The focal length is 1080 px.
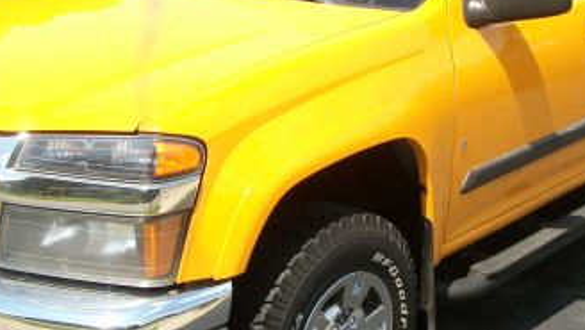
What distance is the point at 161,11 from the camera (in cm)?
355

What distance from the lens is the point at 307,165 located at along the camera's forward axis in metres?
2.96

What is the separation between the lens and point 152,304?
2.72 m

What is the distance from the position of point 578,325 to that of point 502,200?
83 centimetres

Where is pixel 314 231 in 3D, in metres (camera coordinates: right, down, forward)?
(0.06, 0.19, 3.11)

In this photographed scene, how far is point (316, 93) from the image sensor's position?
121 inches

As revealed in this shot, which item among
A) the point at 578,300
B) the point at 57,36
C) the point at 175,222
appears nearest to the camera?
the point at 175,222

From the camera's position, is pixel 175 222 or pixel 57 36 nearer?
pixel 175 222

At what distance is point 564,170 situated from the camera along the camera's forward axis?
167 inches

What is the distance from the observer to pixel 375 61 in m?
3.26

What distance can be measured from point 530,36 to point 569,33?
29 cm

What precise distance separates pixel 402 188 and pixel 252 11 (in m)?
0.76

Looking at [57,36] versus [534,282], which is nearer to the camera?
[57,36]

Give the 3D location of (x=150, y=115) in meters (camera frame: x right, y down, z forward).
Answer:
(-0.36, -0.13, 2.74)

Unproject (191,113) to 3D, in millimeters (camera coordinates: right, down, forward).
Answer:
(-257, -132, 2762)

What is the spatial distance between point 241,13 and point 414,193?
0.81 m

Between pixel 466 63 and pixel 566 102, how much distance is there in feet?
2.40

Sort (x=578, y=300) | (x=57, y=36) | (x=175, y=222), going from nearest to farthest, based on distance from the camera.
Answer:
(x=175, y=222) → (x=57, y=36) → (x=578, y=300)

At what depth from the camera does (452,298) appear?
369 cm

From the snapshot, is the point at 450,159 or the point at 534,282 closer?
the point at 450,159

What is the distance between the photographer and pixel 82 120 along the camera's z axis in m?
2.75

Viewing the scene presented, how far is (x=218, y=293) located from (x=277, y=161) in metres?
0.39

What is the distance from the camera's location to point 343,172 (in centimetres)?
345
